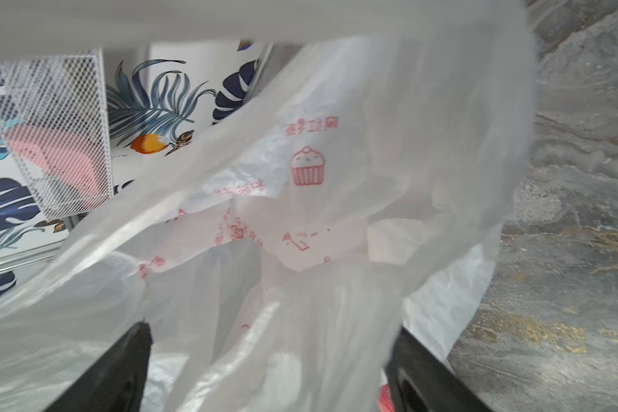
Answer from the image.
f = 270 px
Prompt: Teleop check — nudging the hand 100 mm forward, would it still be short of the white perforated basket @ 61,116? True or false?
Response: true

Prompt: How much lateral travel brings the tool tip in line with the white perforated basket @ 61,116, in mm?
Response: left 260 mm

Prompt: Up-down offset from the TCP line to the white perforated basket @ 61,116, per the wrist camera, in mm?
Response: up 3 mm

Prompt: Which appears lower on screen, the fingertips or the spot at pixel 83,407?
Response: the spot at pixel 83,407

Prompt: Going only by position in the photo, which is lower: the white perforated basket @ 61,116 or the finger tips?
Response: the finger tips

